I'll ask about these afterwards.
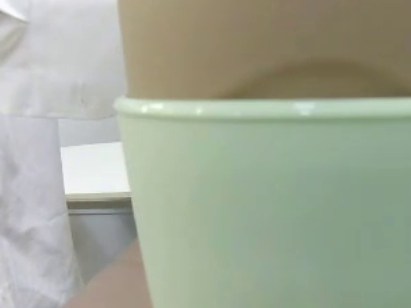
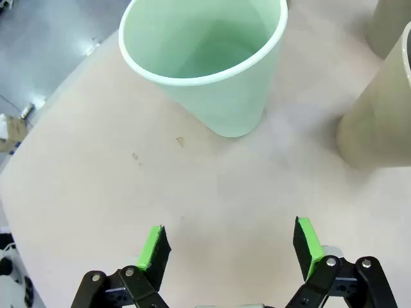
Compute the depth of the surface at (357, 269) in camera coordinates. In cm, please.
7.8
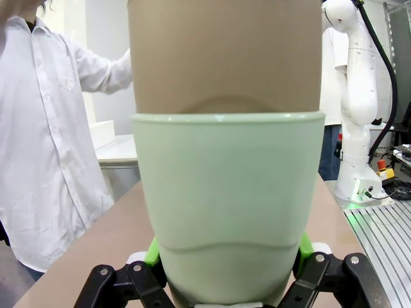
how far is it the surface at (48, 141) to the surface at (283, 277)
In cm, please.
56.5
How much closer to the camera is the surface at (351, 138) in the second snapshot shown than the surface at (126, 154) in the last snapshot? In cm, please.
101.8
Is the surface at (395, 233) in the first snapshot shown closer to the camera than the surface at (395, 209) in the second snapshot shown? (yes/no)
yes
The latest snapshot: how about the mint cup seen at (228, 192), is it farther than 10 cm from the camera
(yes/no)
no
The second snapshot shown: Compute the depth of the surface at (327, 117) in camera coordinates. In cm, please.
23.0
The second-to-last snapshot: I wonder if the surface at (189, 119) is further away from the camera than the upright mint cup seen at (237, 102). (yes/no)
yes
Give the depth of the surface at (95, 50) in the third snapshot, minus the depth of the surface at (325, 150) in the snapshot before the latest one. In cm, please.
156.7
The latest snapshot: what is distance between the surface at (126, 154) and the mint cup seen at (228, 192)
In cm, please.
121.2
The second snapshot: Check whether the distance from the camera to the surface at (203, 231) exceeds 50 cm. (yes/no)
no
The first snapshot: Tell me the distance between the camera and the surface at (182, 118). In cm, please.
6.8
